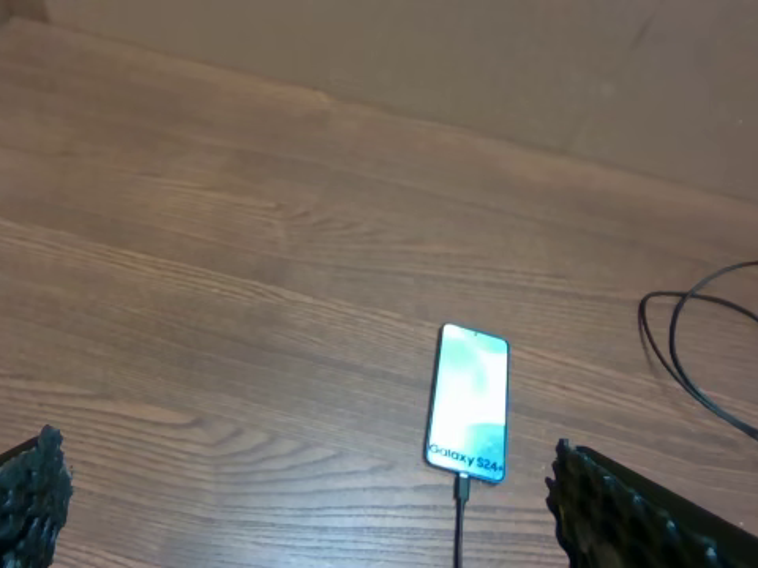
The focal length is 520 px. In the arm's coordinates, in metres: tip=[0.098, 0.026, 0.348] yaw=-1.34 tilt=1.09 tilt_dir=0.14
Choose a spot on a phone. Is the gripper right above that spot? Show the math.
Phone: at (468, 426)
Spot straight below the gripper: below the image
Gap right in the image ≈ 0.217 m
Gap up in the image ≈ 0.151 m
Image right, in the arm's axes = (cos(yaw), sin(yaw)) = (cos(-1.34), sin(-1.34)) = (0.229, -0.973)
Image up, in the arm's axes = (-sin(yaw), cos(yaw)) = (0.973, 0.229)
Move = gap right × image right + gap up × image up = 0.217 × (0.229, -0.973) + 0.151 × (0.973, 0.229) = (0.197, -0.177) m
Goal = tip + move = (0.098, 0.026) + (0.197, -0.177) = (0.295, -0.151) m
Length of the move = √(0.197² + (-0.177)²) = 0.265 m
Lined up (within 0.02 m)? 0.265 ≥ 0.02, so no
